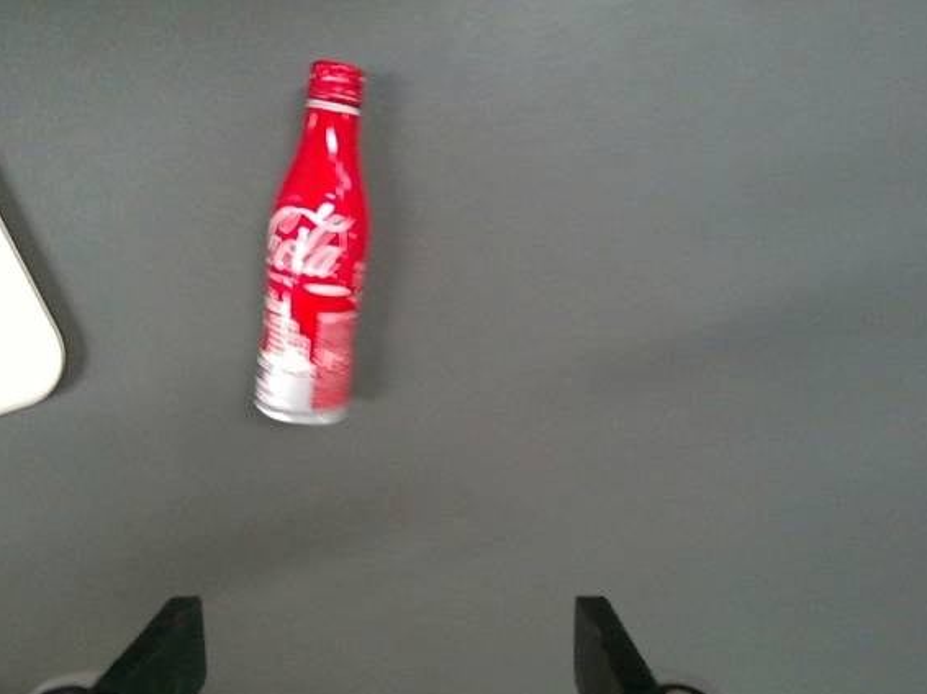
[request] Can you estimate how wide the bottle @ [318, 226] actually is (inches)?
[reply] My estimate is 1.9 inches.
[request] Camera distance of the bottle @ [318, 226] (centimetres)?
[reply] Its depth is about 31.5 centimetres.
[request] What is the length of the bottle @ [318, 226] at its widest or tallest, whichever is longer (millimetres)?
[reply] around 185 millimetres
